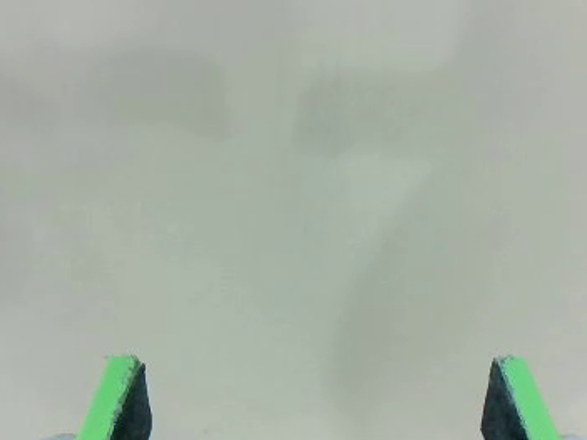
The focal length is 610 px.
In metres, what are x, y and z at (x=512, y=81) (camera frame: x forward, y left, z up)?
(0.275, -0.106, 0.068)

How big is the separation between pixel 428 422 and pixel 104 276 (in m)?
0.186

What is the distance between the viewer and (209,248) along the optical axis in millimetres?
298

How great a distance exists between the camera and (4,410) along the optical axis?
32.3 centimetres

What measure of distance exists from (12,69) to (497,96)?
0.251 m

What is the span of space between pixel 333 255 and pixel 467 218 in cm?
6.8

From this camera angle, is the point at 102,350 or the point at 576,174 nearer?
the point at 576,174

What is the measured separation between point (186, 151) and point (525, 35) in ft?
0.578

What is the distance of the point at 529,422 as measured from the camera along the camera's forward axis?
3.90 inches

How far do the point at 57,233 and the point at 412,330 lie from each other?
19.0 centimetres

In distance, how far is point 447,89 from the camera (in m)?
0.279

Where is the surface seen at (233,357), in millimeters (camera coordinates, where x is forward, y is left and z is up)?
(305, 31, -70)

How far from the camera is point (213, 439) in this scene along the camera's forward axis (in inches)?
12.30

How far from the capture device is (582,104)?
0.274 m

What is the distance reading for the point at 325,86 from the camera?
11.14 inches

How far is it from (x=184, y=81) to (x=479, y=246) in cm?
16.5

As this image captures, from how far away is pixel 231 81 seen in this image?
28.6 cm

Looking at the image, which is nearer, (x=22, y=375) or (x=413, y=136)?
(x=413, y=136)

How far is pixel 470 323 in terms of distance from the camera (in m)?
0.293

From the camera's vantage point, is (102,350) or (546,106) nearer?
(546,106)

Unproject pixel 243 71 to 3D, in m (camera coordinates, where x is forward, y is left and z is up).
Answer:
(0.285, 0.025, 0.071)
